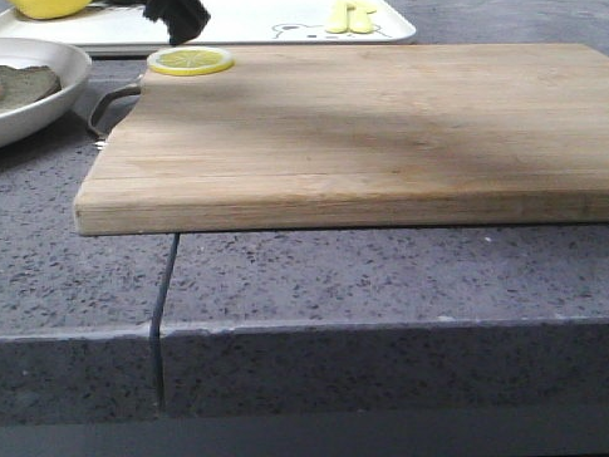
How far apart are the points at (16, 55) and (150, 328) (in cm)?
30.8
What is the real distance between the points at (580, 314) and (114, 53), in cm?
39.2
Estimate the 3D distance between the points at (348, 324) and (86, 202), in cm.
11.7
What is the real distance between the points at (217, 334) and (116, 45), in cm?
33.6
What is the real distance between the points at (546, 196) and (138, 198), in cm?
16.9
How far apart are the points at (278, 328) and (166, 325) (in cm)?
3.7
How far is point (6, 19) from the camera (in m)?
0.59
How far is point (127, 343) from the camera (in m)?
0.20
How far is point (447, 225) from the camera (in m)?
0.26
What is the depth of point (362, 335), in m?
0.21
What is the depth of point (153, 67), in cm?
40.2
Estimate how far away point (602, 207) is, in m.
0.26
